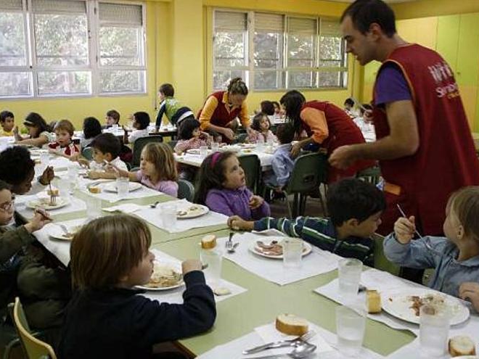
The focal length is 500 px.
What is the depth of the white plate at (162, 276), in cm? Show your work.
Endpoints: (135, 286), (181, 286)
Actual size: about 18.1 cm
Apparent size = 181 - 135 = 46 px
Depth = focal length * actual size / apparent size = 500 * 18.1 / 46 = 196.7 cm
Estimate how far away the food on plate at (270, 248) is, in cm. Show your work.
Endpoints: (255, 247), (282, 247)
Actual size: about 11.8 cm
Apparent size = 282 - 255 = 27 px
Depth = focal length * actual size / apparent size = 500 * 11.8 / 27 = 218.5 cm
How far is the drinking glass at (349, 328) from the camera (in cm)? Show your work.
Endpoints: (351, 307), (349, 356)
Actual size: about 13.5 cm
Apparent size = sqrt((351 - 349)^2 + (356 - 307)^2) = 49 px
Depth = focal length * actual size / apparent size = 500 * 13.5 / 49 = 137.8 cm
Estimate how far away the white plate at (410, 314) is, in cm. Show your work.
Endpoints: (381, 307), (468, 308)
Actual size: about 27.9 cm
Apparent size = sqrt((468 - 381)^2 + (308 - 307)^2) = 87 px
Depth = focal length * actual size / apparent size = 500 * 27.9 / 87 = 160.3 cm
